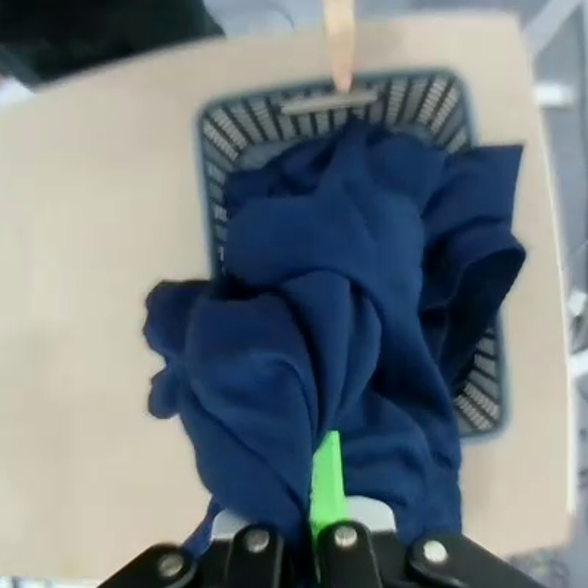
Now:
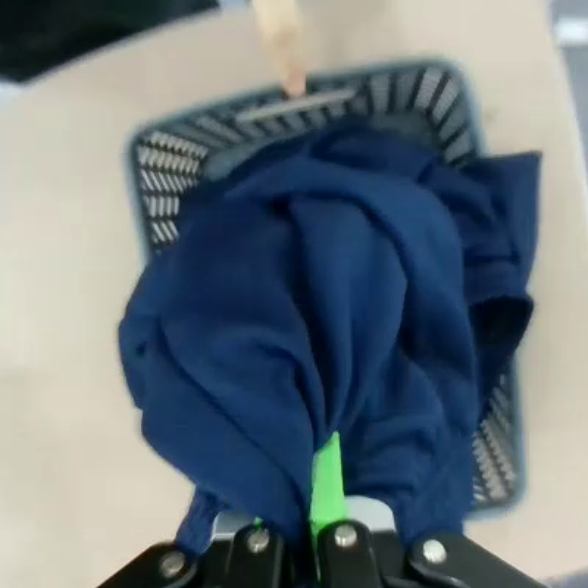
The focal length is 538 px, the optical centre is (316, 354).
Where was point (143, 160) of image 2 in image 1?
[206, 133]
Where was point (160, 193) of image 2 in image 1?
[213, 161]
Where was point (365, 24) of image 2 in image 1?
[380, 55]
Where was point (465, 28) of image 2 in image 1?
[460, 64]
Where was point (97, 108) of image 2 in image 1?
[148, 102]
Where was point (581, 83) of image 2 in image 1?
[550, 146]
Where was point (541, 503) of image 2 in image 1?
[520, 473]
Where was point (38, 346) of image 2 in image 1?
[63, 309]
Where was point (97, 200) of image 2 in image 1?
[139, 180]
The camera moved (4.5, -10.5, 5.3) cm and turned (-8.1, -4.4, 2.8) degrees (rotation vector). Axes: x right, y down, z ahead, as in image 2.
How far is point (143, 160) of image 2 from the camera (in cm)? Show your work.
In image 1: (206, 133)
Lens distortion: too large to triangulate
Depth by eye ≈ 32.8 cm
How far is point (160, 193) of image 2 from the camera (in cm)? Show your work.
In image 1: (213, 161)
Lens distortion: too large to triangulate
Depth by eye ≈ 35.2 cm
